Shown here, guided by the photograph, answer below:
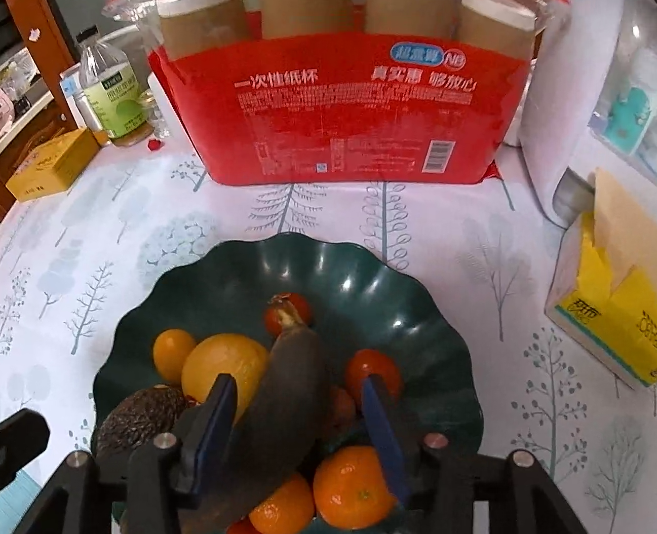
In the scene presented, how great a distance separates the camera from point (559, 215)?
237 mm

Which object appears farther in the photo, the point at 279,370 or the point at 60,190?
the point at 60,190

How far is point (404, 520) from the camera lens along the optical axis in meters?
0.122

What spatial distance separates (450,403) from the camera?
15.4 centimetres

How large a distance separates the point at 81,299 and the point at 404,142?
0.315m

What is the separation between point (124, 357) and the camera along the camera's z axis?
0.169 meters

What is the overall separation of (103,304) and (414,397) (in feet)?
0.838

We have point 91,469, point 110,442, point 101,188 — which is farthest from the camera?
point 101,188

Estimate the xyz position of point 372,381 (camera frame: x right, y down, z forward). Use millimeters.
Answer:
(17, 43, 111)

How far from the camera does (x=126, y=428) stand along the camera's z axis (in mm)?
110

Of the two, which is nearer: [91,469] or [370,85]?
[91,469]

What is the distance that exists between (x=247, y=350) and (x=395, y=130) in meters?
0.188

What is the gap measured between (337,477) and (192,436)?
0.268 feet

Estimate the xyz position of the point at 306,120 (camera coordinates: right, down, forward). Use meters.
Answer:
(-0.014, -0.108, 0.209)

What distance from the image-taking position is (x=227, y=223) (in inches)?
10.09

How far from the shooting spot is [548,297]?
0.674 ft

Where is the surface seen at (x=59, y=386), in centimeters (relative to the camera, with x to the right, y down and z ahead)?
(-22.7, 9.6, 17.3)

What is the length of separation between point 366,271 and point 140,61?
0.391 m

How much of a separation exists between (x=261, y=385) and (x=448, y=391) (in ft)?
0.347

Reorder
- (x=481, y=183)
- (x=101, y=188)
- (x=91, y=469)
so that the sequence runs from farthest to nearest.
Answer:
(x=101, y=188)
(x=481, y=183)
(x=91, y=469)

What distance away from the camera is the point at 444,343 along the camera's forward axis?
16.9 centimetres

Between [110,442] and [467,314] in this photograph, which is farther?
[467,314]

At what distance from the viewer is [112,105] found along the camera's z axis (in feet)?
0.953
